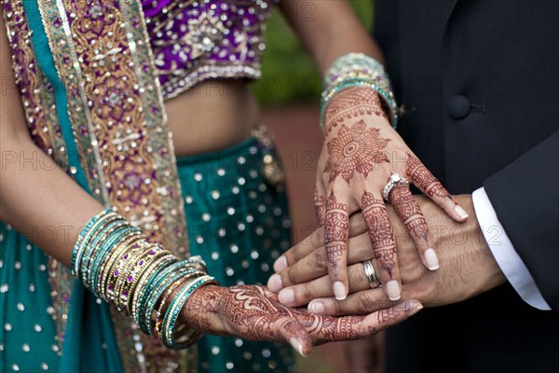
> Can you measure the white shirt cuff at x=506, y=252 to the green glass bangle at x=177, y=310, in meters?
~0.239 m
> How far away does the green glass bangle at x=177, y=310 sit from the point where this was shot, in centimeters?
~81.6 cm
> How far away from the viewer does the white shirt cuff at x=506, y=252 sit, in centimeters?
~78.7 cm
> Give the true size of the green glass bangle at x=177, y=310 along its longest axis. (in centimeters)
~5.7 cm
